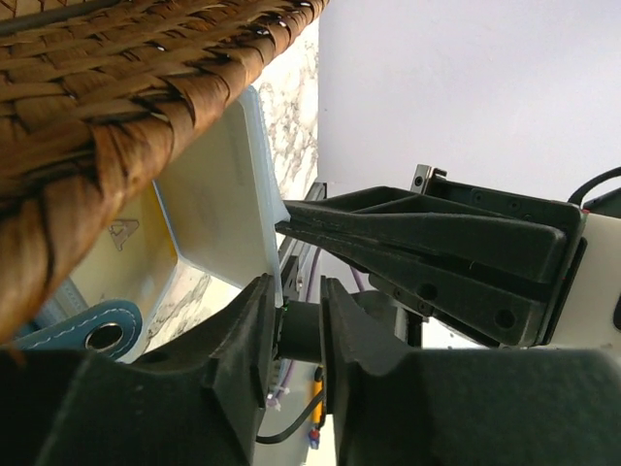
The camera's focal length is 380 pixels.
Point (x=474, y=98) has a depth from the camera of 21.2 in.
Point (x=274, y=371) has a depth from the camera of 17.6 in.
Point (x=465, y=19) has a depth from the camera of 19.5 in.
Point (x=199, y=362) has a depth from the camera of 2.6 in.
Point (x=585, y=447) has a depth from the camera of 1.1 in.
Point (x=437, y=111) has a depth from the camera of 22.0 in.
